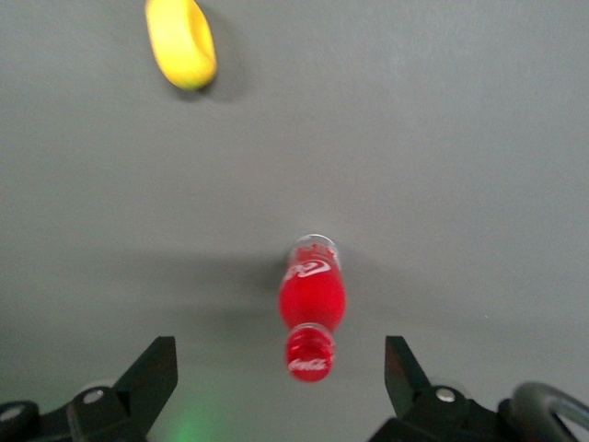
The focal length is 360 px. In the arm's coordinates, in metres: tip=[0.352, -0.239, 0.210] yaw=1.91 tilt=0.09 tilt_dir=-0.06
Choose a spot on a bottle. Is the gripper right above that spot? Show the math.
Bottle: pixel (312, 308)
Spot straight below the gripper: (297, 228)
Gap right in the picture ≈ 0.016 m
Gap up in the picture ≈ -0.025 m
Picture right, in the arm's axes = (cos(yaw), sin(yaw)) = (cos(1.91), sin(1.91)) = (-0.333, 0.943)
Picture up, in the arm's axes = (-sin(yaw), cos(yaw)) = (-0.943, -0.333)
Move = gap right * picture right + gap up * picture up = 0.016 * (-0.333, 0.943) + (-0.025) * (-0.943, -0.333) = (0.018, 0.023) m
New position = tip + move = (0.352, -0.239) + (0.018, 0.023) = (0.370, -0.216) m
Length of the move = sqrt(0.018^2 + 0.023^2) = 0.029 m
Lined up (within 0.02 m)? 0.029 >= 0.02, so no
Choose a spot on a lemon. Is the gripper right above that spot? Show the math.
Lemon: pixel (181, 43)
Spot straight below the gripper: (297, 228)
Gap right in the picture ≈ -0.086 m
Gap up in the picture ≈ 0.167 m
Picture right, in the arm's axes = (cos(yaw), sin(yaw)) = (cos(1.91), sin(1.91)) = (-0.333, 0.943)
Picture up, in the arm's axes = (-sin(yaw), cos(yaw)) = (-0.943, -0.333)
Move = gap right * picture right + gap up * picture up = -0.086 * (-0.333, 0.943) + 0.167 * (-0.943, -0.333) = (-0.129, -0.137) m
New position = tip + move = (0.352, -0.239) + (-0.129, -0.137) = (0.223, -0.376) m
Length of the move = sqrt((-0.129)^2 + (-0.137)^2) = 0.188 m
Lined up (within 0.02 m)? 0.188 >= 0.02, so no
